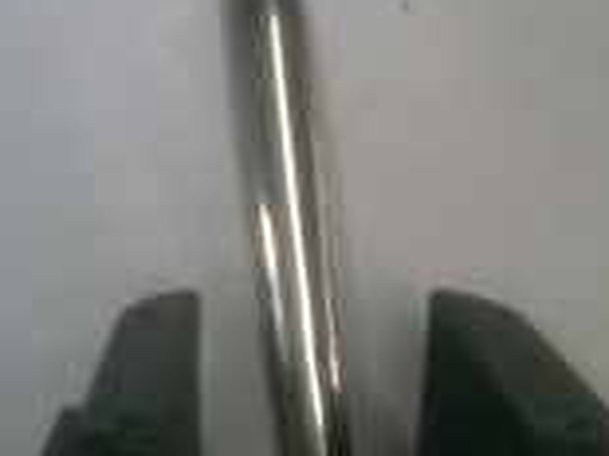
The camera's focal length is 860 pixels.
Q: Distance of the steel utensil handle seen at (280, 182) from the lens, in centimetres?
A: 11.7cm
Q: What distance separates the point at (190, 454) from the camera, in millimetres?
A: 81mm
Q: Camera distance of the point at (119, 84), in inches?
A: 4.6in
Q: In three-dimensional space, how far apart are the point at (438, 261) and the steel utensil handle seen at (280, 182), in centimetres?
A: 2.4cm
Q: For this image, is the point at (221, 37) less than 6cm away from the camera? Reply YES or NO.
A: NO
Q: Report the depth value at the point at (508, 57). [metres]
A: 0.122m
